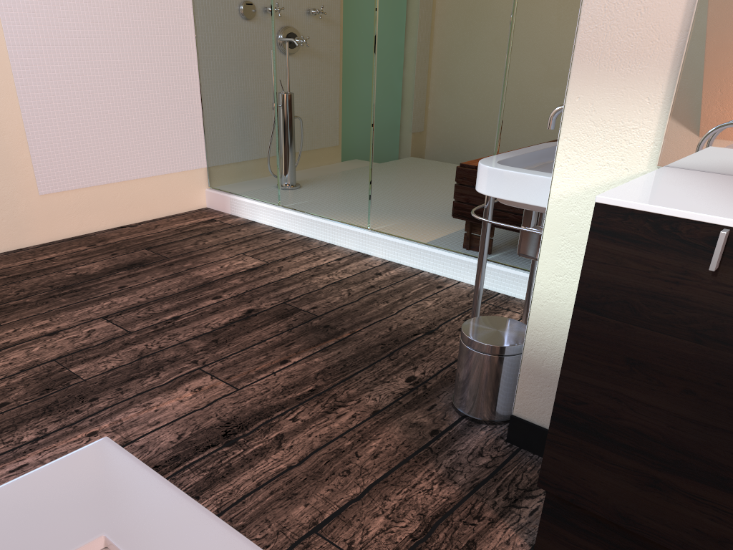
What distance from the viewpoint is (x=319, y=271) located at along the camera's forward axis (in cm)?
312

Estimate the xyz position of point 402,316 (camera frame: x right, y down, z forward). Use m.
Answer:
(0.15, 0.07, 2.65)

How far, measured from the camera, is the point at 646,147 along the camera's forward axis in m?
1.35

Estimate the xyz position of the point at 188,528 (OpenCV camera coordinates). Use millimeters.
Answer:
(-174, 222, 619)

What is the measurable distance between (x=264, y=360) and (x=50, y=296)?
1136mm

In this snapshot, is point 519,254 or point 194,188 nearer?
point 519,254

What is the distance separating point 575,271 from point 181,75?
3.00 meters

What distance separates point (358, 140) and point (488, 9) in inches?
35.7

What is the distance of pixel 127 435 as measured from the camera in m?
1.86

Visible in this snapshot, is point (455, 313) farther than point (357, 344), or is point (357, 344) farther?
point (455, 313)

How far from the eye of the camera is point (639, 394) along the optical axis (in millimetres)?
1147

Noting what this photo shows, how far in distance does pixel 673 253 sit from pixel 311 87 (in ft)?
8.58

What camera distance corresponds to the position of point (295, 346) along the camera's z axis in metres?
2.38

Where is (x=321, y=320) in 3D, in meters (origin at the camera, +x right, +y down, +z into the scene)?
(-0.18, 0.08, 2.60)

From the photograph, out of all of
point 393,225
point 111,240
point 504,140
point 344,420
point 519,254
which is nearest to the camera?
point 344,420

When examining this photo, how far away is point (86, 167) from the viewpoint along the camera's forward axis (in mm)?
3467

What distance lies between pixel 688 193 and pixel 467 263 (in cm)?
188

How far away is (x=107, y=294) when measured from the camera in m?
2.79

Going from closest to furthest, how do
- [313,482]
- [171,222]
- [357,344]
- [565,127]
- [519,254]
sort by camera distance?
[565,127] → [313,482] → [519,254] → [357,344] → [171,222]

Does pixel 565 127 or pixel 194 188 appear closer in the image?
pixel 565 127

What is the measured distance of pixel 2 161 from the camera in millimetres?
3132

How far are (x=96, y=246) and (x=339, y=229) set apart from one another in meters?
1.30

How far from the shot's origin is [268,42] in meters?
3.39
